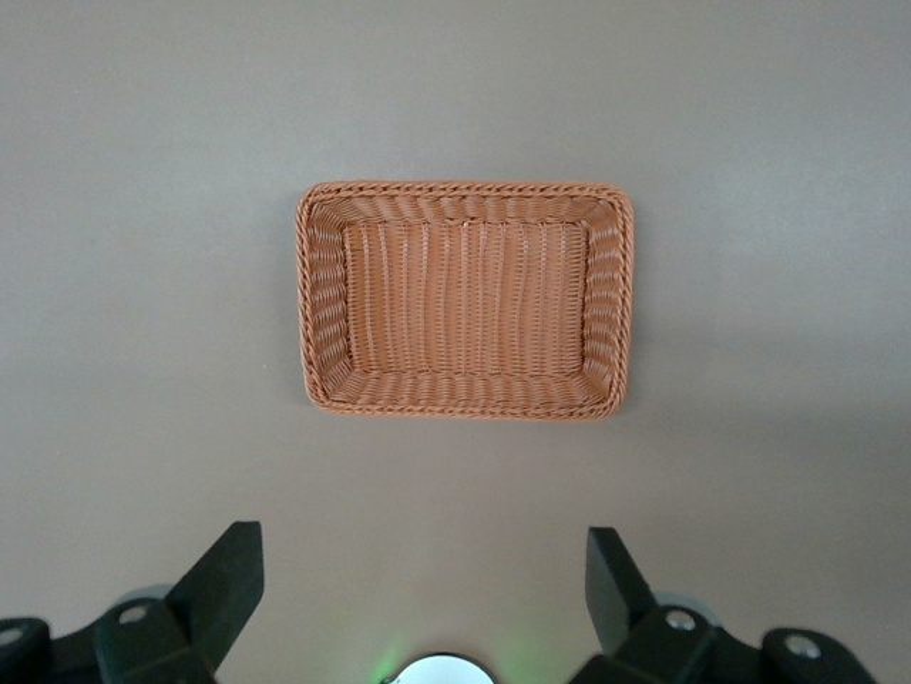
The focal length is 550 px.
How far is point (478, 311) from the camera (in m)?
0.636
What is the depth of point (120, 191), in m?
0.634
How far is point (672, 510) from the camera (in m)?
0.667
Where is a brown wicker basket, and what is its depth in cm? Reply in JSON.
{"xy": [476, 299], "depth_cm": 63.4}
